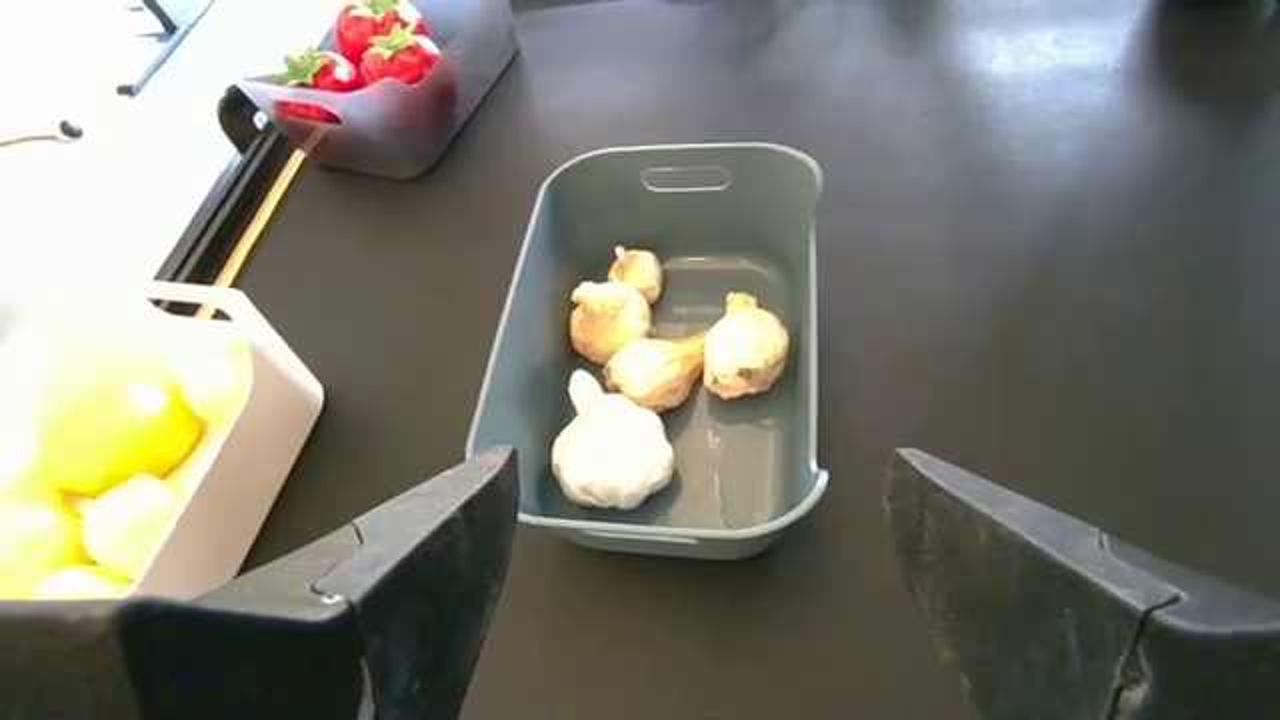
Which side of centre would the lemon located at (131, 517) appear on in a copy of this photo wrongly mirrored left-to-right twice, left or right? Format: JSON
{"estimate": "left"}
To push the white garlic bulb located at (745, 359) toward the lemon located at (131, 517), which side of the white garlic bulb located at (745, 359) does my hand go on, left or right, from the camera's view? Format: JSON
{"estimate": "right"}
